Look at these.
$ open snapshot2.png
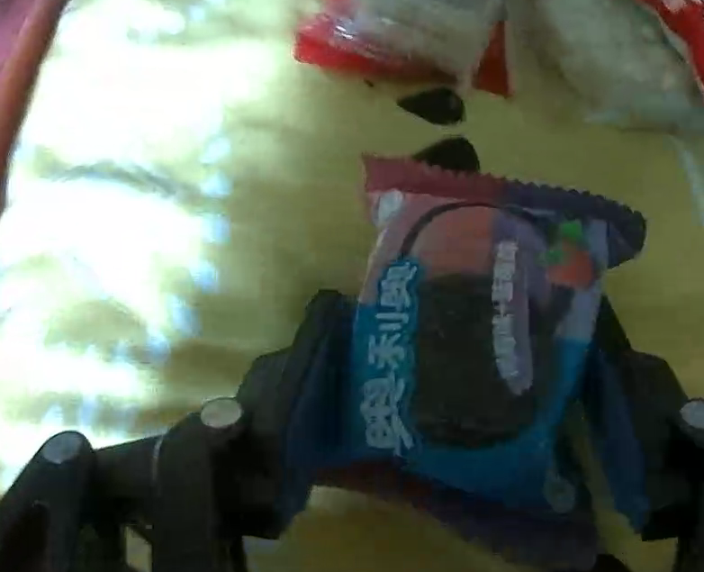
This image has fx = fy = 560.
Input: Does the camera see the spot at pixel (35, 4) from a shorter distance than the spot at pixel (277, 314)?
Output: no
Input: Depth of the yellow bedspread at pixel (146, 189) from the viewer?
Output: Approximately 12.9 cm.
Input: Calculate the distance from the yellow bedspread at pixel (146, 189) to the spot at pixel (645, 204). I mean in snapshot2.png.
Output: I get 12.6 cm.
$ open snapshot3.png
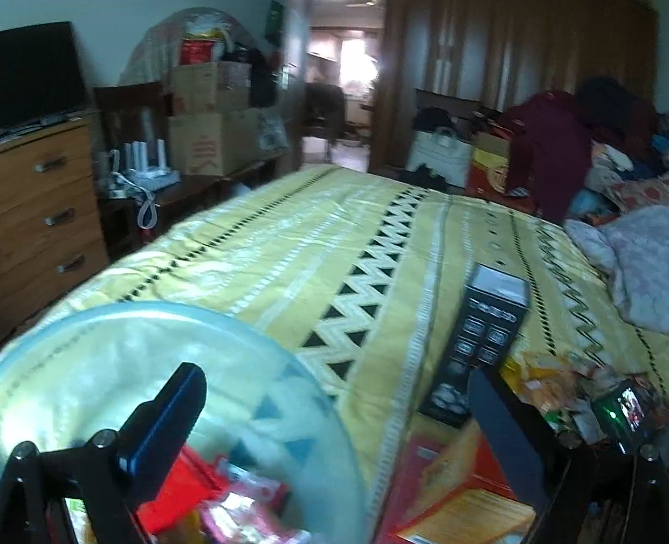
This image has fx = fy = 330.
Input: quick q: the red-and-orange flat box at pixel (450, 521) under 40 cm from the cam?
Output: yes
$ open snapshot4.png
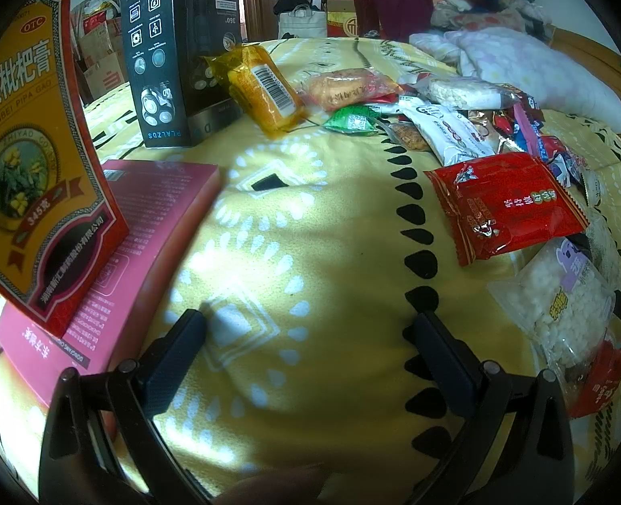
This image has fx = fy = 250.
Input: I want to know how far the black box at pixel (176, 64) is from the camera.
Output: Looks like 12.5 cm.
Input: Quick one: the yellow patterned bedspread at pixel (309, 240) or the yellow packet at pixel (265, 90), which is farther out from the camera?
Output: That's the yellow packet.
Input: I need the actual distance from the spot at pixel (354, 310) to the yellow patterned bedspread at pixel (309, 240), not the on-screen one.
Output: It comes to 4.2 cm.
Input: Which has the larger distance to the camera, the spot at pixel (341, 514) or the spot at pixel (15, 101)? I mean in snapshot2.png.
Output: I think the spot at pixel (15, 101).
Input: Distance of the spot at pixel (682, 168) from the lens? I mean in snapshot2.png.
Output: 12.9 cm, roughly.
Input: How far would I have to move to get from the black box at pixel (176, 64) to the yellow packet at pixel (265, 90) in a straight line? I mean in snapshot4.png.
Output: I get 7.7 cm.
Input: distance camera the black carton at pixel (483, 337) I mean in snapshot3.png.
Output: Depth: 31.1 cm.
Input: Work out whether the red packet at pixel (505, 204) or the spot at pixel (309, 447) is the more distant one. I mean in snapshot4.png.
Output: the red packet at pixel (505, 204)
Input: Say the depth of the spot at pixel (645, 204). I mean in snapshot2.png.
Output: That's 12.6 cm.
